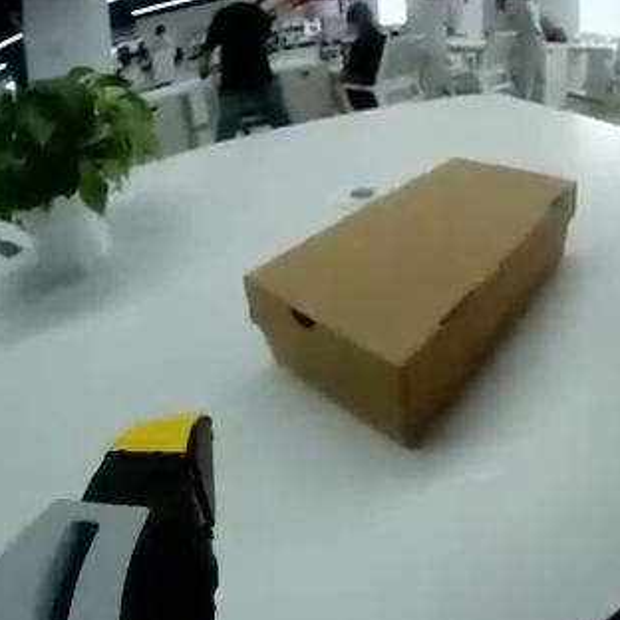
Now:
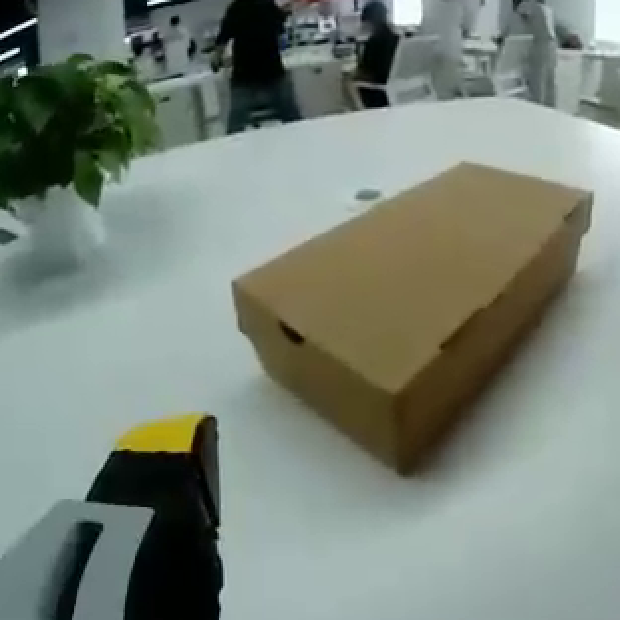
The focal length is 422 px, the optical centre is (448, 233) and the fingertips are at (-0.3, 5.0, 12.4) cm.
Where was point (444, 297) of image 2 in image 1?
[438, 282]
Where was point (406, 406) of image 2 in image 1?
[409, 382]
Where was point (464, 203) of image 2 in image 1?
[454, 197]
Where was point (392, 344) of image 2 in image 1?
[394, 324]
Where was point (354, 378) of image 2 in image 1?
[361, 354]
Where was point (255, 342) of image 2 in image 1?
[265, 331]
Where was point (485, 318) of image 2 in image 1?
[477, 302]
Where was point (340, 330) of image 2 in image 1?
[346, 314]
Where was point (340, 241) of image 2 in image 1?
[336, 238]
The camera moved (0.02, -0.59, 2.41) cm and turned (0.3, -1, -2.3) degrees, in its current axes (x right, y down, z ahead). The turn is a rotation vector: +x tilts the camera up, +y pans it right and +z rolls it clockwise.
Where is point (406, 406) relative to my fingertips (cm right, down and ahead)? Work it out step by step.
In image 1: (409, 382)
Lens distortion: too large to triangulate
Depth ≈ 20.4 cm
Right of the camera ≈ -2.2 cm
Down from the camera ≈ 8.9 cm
Offset = (right, down, depth) - fingertips = (-2.2, 8.9, 20.4) - (-0.3, 5.0, 12.4) = (-1.9, 3.9, 8.0) cm
Is that point where the fingertips would close? no
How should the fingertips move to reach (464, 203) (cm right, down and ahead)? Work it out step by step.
In image 1: (454, 197)
Lens distortion: small
Without the rotation = (454, 197) rotated by (-0.3, 1, 2.3) degrees = (463, 200)
Parallax in y = 200 - 203 = -3 px, too small to triangulate
Depth ≈ 37.9 cm
Right of the camera = (x - centre x) · depth / focal length = (464 - 448) · 37.9 / 422 = 1.4 cm
Down from the camera = (y - centre y) · depth / focal length = (203 - 233) · 37.9 / 422 = -2.7 cm
Offset = (right, down, depth) - fingertips = (1.4, -2.7, 37.9) - (-0.3, 5.0, 12.4) = (1.7, -7.7, 25.5) cm
Is that point where the fingertips would close? no
